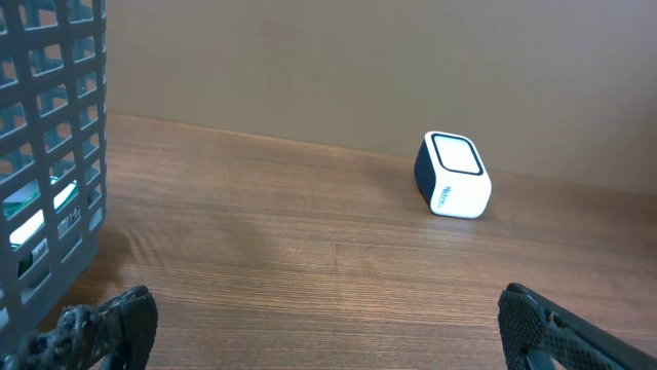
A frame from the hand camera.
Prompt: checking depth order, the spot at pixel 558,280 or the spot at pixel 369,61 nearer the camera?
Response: That's the spot at pixel 558,280.

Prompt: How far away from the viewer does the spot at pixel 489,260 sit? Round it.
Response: Close to 0.42 m.

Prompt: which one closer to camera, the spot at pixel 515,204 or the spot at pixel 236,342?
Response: Looks like the spot at pixel 236,342.

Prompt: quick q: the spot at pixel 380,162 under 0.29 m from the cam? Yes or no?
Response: no

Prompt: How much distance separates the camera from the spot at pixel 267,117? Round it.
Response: Estimated at 0.60 m.

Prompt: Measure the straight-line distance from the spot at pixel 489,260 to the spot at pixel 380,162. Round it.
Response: About 0.26 m apart.

